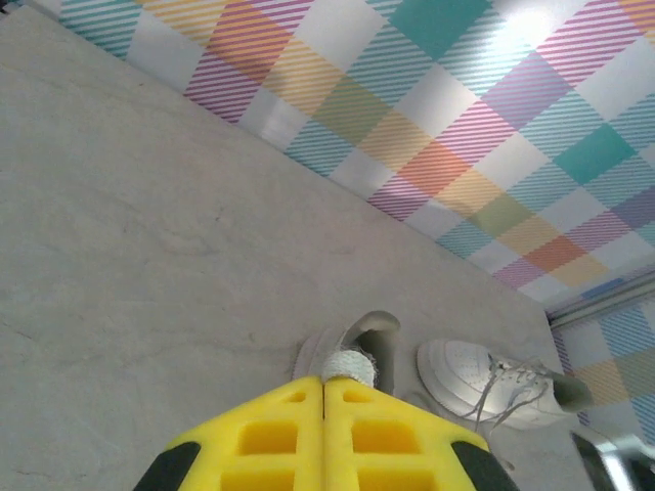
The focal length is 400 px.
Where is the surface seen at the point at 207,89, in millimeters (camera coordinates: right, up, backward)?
(-168, 232, -589)

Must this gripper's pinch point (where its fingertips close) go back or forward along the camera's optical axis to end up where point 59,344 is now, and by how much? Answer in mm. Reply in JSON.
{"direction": "forward", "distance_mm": 251}

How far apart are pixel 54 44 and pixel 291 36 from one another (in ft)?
0.974

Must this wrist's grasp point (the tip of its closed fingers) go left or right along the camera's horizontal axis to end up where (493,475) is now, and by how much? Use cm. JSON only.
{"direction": "right", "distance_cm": 2.4}

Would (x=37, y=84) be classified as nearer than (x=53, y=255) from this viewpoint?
No

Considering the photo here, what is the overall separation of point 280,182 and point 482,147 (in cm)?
32.3

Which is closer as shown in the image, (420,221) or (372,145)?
(372,145)

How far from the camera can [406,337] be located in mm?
609

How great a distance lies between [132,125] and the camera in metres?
0.507

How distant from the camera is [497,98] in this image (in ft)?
1.870

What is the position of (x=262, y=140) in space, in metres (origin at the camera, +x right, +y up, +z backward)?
(-0.095, 0.170, -0.645)

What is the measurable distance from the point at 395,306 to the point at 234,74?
0.420 meters

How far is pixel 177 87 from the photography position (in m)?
0.589

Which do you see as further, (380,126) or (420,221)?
(420,221)

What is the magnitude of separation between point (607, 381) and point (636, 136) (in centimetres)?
52.8

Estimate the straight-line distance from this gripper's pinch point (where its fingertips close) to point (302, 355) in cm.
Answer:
39.4

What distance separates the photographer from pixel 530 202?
711 mm

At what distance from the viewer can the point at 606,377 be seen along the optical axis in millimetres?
845

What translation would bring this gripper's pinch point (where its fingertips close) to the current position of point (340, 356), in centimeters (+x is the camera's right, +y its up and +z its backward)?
(0.4, 0.9, -0.3)

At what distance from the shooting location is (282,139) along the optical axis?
646 millimetres

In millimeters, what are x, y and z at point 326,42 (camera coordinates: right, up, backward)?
(7, 270, -528)

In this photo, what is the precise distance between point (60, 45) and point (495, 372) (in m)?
0.733

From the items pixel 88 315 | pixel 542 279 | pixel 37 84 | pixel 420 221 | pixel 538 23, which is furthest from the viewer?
pixel 542 279

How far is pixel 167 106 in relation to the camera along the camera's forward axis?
559 millimetres

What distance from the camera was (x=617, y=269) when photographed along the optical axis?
836 mm

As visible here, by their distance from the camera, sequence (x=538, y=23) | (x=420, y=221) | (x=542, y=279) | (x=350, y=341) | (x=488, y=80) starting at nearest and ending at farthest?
(x=350, y=341) < (x=538, y=23) < (x=488, y=80) < (x=420, y=221) < (x=542, y=279)

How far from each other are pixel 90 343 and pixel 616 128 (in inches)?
28.97
